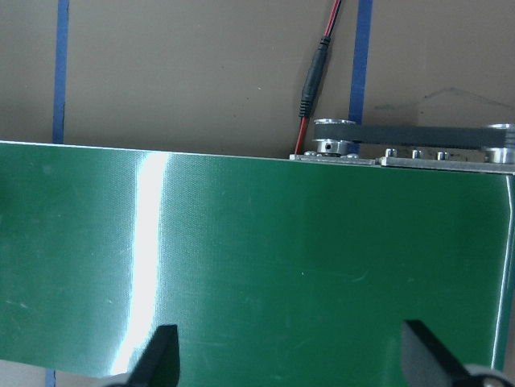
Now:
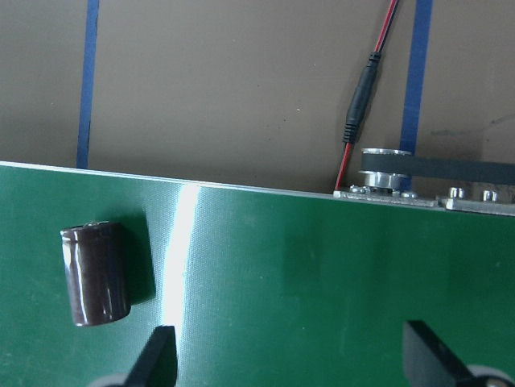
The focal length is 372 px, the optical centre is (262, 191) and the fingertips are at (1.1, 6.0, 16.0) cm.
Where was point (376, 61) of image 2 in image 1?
[326, 45]
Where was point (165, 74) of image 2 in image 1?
[135, 58]
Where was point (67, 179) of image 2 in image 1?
[39, 152]
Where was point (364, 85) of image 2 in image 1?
[316, 66]
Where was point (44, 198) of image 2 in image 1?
[19, 170]
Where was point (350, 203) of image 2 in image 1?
[302, 164]
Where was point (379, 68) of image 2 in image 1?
[329, 50]
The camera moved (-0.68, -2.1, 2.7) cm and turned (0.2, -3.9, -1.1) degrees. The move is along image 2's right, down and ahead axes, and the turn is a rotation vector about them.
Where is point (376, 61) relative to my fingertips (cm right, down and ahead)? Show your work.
In image 1: (326, 45)
Lens distortion: small
Without the rotation = (326, 45) rotated by (-0.2, 3.9, 1.1) degrees = (355, 46)
Shift in x = 355 − 376 = -21 px
Pixels from centre = 355 − 262 = 93 px
Depth = (focal length × move right − pixels from centre × move ahead) ÷ shift = (372 × (-0.68) − 93 × 2.7) ÷ (-21) = (-252.96 − 251.1) ÷ (-21) = -504.06 ÷ (-21) = 24.0 cm
Right of the camera = (x − centre x) × depth ÷ focal length = (376 − 262) × 24.0 ÷ 372 = 7.4 cm
Down from the camera = (y − centre y) × depth ÷ focal length = (61 − 191) × 24.0 ÷ 372 = -8.4 cm
Offset = (right, down, depth) − fingertips = (7.4, -8.4, 24.0) − (1.1, 6.0, 16.0) = (6.3, -14.4, 8.0) cm
Between the fingers? no
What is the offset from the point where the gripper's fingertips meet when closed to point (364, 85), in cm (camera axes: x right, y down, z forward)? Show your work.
In image 1: (316, 66)
Lens distortion: small
Without the rotation = (316, 66) rotated by (-0.2, 3.9, 1.1) degrees = (344, 67)
Shift in x = 344 − 364 = -20 px
Pixels from centre = 344 − 262 = 82 px
Depth = (focal length × move right − pixels from centre × move ahead) ÷ shift = (372 × (-0.68) − 82 × 2.7) ÷ (-20) = (-252.96 − 221.4) ÷ (-20) = -474.36 ÷ (-20) = 23.7 cm
Right of the camera = (x − centre x) × depth ÷ focal length = (364 − 262) × 23.7 ÷ 372 = 6.5 cm
Down from the camera = (y − centre y) × depth ÷ focal length = (85 − 191) × 23.7 ÷ 372 = -6.8 cm
Offset = (right, down, depth) − fingertips = (6.5, -6.8, 23.7) − (1.1, 6.0, 16.0) = (5.4, -12.8, 7.7) cm
Between the fingers? no
